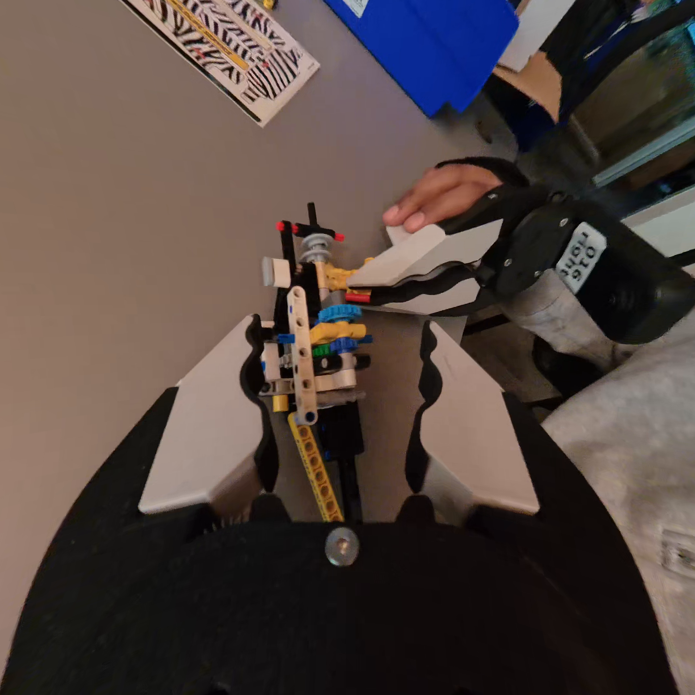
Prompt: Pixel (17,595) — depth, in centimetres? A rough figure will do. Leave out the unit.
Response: 11

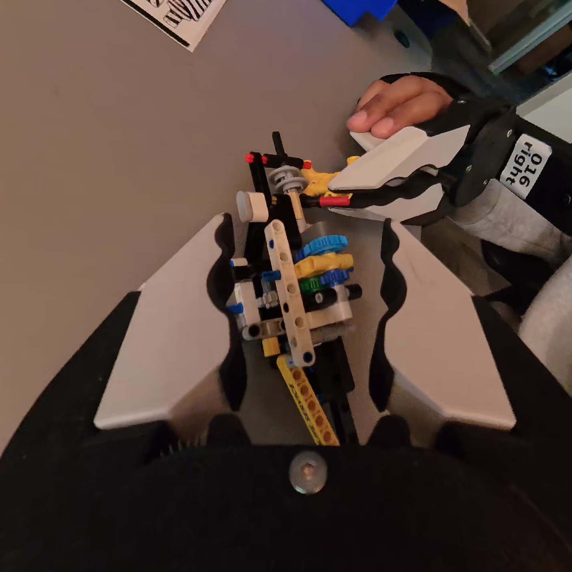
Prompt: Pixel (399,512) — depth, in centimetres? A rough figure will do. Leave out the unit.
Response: 5

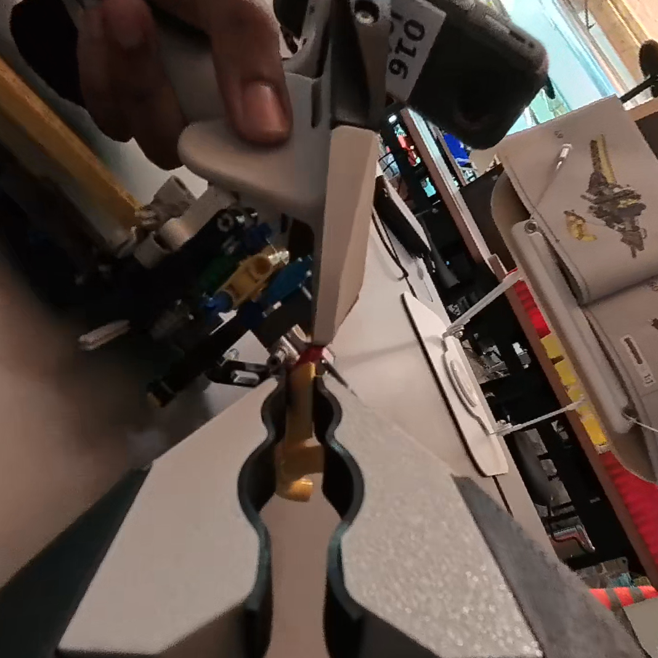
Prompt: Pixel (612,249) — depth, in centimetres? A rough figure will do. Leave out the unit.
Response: 47

